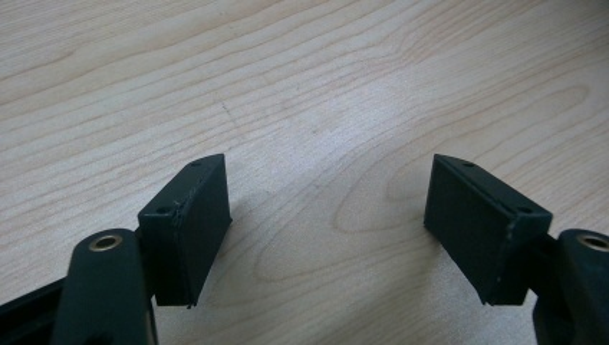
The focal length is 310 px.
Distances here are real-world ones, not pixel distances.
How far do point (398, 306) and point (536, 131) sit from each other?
0.090 meters

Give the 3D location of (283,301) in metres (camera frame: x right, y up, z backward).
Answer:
(-0.006, -0.038, -0.093)

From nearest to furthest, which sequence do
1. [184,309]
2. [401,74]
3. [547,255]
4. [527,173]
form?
1. [547,255]
2. [184,309]
3. [527,173]
4. [401,74]

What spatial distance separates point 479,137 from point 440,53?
46mm

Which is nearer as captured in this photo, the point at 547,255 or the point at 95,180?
the point at 547,255

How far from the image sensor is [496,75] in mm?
136

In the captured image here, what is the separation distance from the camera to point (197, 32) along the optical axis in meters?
0.148

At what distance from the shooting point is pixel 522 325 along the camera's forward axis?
0.294 ft

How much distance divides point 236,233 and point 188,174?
31 millimetres

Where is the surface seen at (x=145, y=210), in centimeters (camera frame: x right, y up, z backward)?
(-3.2, -0.8, -6.3)

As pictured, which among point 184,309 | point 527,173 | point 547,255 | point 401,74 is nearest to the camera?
point 547,255

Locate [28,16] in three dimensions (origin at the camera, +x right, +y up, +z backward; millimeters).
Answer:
(-135, 76, -152)

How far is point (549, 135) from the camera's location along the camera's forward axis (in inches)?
4.77

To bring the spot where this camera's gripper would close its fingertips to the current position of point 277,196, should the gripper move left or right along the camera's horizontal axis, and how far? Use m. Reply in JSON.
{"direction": "left", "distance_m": 0.019}

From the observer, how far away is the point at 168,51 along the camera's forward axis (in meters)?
0.142

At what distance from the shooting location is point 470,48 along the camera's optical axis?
14.3cm

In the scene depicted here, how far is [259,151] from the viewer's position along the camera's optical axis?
0.117m

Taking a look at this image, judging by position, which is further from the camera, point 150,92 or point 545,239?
point 150,92

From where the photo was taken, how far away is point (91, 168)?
0.114 metres

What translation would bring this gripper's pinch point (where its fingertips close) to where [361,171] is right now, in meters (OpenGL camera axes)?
(0.011, 0.002, -0.002)

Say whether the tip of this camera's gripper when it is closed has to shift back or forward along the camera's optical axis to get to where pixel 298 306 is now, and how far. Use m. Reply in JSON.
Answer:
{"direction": "back", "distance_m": 0.019}

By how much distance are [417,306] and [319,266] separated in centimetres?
3.1

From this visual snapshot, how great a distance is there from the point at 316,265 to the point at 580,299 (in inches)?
2.50

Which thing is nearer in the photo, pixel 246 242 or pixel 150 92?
pixel 246 242

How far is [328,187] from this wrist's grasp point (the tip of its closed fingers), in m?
0.004

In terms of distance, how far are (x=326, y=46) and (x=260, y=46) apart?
3.0 centimetres

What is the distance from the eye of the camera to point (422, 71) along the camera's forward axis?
137 mm
